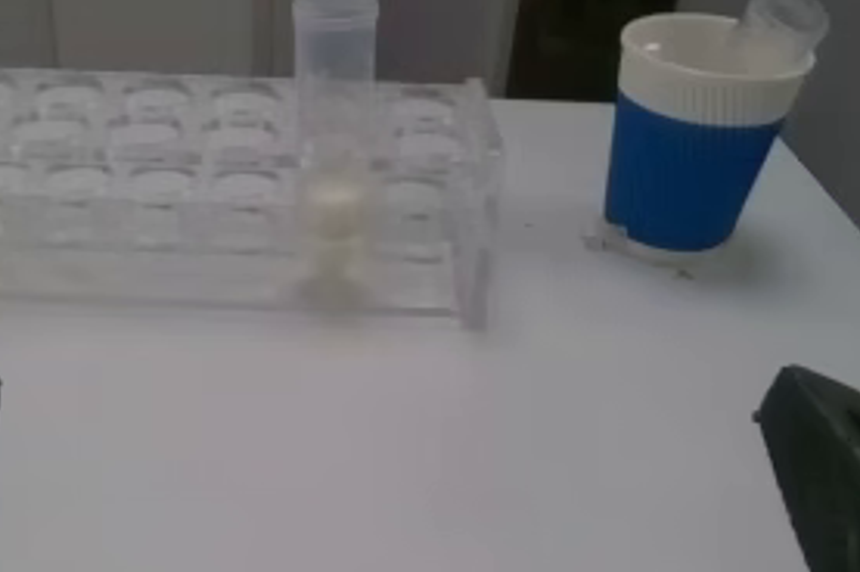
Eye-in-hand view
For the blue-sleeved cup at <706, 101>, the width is 64 mm.
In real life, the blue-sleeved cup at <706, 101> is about 106 mm long.
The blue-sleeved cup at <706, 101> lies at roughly 403 mm from the camera.
